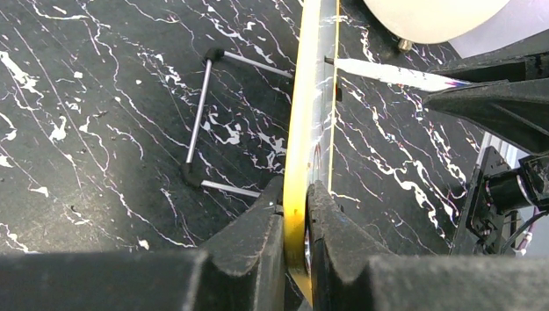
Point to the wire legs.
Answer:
(194, 137)

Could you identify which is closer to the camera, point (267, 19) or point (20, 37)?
point (20, 37)

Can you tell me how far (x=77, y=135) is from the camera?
312 millimetres

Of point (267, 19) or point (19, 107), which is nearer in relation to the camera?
point (19, 107)

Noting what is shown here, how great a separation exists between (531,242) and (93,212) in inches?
26.67

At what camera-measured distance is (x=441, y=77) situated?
0.211 meters

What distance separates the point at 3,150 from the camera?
28.4 centimetres

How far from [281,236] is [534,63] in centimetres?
18.0

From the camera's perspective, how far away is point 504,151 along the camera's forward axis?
66.5cm

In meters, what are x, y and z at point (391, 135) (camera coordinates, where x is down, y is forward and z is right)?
(-0.028, 0.520, 0.164)

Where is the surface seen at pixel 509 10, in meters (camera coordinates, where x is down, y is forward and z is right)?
(-0.265, 0.652, 0.431)

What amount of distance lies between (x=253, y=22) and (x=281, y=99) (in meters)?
0.104

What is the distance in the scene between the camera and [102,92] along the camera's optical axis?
0.334 metres

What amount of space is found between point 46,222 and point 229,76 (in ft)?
0.710

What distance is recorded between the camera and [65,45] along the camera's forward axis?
1.086ft

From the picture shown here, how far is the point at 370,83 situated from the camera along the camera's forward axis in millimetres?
535

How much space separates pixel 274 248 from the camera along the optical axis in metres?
0.081

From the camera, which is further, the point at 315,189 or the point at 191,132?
the point at 191,132
